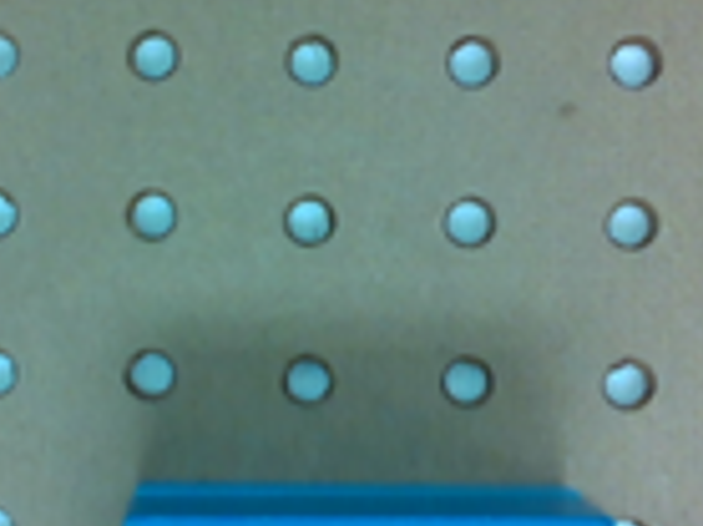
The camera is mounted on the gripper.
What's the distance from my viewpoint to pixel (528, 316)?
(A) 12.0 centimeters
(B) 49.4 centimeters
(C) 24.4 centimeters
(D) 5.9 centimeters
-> (C)
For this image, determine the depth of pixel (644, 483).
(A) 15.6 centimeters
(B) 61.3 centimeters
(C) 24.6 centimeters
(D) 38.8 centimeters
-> (C)
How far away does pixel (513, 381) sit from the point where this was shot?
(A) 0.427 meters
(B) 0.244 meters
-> (B)
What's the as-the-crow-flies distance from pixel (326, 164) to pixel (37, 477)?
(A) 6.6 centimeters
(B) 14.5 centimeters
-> (A)
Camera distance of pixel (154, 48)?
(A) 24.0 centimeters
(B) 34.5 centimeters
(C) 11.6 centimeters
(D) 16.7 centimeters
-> (A)
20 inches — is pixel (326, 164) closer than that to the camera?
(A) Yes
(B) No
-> (A)
